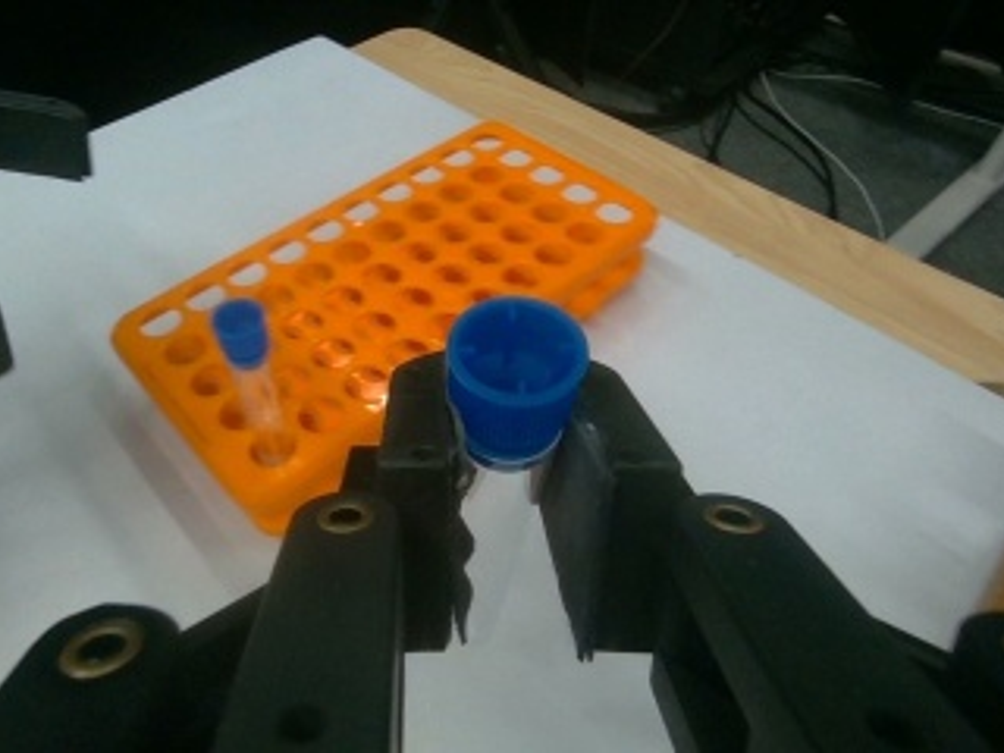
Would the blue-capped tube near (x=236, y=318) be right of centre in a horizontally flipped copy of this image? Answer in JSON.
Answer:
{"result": "yes"}
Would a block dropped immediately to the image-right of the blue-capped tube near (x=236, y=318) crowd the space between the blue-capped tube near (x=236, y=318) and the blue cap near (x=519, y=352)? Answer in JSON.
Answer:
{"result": "yes"}
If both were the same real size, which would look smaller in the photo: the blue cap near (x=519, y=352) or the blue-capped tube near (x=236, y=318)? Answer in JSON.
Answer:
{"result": "the blue-capped tube"}
